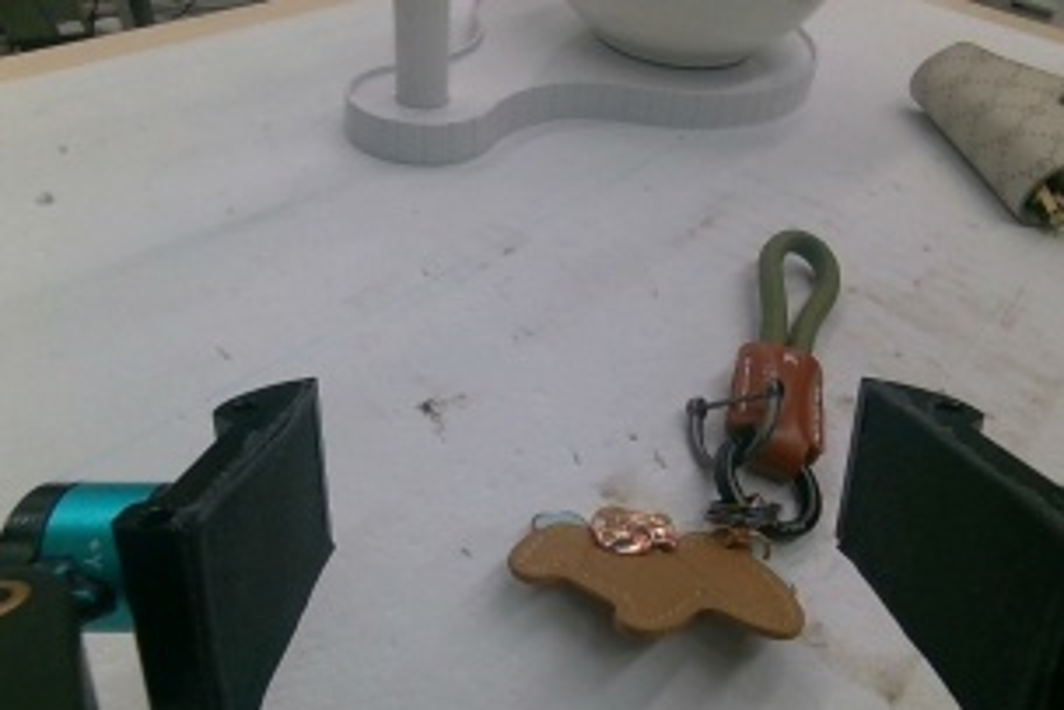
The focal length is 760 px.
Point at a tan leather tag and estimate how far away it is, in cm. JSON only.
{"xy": [659, 585], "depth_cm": 15.0}
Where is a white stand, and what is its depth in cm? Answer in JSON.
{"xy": [540, 75], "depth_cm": 31.0}
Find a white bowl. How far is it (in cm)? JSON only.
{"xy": [712, 40], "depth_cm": 31.0}
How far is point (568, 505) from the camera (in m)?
0.174
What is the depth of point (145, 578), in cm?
6.9
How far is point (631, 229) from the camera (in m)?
0.259
